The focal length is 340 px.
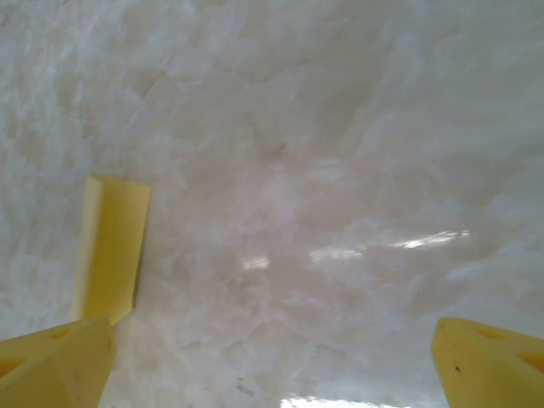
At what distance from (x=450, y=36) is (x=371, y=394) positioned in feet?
0.584

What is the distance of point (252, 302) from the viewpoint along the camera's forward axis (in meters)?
0.206

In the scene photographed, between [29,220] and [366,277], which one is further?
[29,220]

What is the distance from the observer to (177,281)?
0.240 metres

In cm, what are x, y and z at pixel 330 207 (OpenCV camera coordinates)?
(3.1, 0.0, 18.2)

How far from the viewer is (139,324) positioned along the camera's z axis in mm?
260

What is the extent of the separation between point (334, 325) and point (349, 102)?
0.392ft

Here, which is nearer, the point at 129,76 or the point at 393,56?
the point at 393,56

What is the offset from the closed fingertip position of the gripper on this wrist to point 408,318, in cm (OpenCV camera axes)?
(6.5, 1.8, 6.7)

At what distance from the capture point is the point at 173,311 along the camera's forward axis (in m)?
0.241

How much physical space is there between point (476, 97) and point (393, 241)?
0.075 meters

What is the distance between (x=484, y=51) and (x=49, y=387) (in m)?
0.193

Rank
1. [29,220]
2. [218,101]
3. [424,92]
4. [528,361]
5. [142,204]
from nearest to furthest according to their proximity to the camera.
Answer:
[528,361], [424,92], [218,101], [142,204], [29,220]

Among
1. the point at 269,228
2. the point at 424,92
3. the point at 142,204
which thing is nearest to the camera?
the point at 424,92

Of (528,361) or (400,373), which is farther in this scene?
(400,373)

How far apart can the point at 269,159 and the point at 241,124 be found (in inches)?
1.26

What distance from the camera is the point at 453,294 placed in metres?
0.151

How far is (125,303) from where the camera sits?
0.256 meters

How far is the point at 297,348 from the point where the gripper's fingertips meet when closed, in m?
0.107

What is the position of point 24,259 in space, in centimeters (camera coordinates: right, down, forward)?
(-27.0, 5.7, 35.9)

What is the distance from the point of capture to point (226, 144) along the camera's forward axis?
0.720 ft

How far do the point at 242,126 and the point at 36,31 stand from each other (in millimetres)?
309

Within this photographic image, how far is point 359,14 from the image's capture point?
17.6 centimetres

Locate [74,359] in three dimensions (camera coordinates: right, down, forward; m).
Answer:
(-0.046, 0.035, 0.076)

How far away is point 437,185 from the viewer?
0.509ft

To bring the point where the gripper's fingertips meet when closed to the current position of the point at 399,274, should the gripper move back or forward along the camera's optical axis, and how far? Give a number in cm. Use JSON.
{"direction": "forward", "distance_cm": 7.0}

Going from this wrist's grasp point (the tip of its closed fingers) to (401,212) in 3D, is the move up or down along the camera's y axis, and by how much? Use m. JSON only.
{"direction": "up", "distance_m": 0.033}
